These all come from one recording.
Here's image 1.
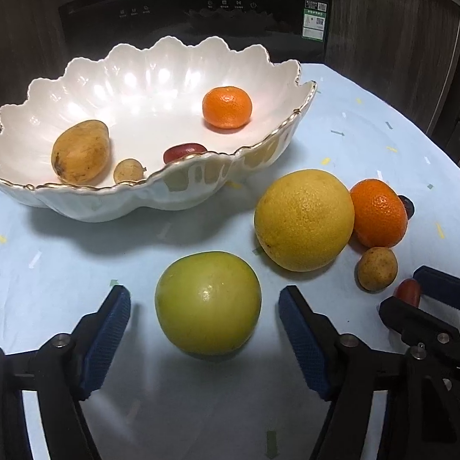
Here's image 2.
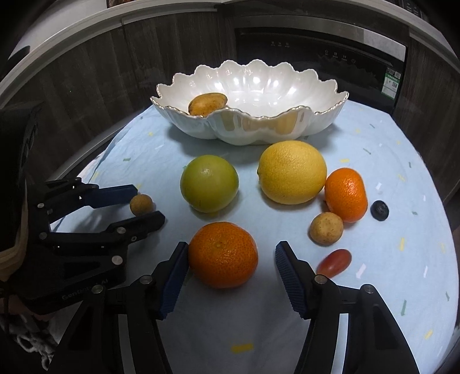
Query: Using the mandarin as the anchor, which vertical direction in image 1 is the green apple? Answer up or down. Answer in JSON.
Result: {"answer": "down"}
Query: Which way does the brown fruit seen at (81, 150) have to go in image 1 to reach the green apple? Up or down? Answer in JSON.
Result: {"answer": "down"}
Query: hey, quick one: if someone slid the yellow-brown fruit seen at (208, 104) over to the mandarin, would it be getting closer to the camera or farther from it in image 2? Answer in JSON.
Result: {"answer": "closer"}
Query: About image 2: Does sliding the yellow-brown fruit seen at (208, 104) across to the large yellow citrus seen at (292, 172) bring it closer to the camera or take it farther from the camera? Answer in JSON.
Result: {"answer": "closer"}
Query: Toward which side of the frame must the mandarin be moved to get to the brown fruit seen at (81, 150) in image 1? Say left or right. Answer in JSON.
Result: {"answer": "left"}
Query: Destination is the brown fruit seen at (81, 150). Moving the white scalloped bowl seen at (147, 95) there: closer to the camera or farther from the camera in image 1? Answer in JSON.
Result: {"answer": "closer"}
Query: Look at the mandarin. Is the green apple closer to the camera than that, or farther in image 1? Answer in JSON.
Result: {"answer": "closer"}
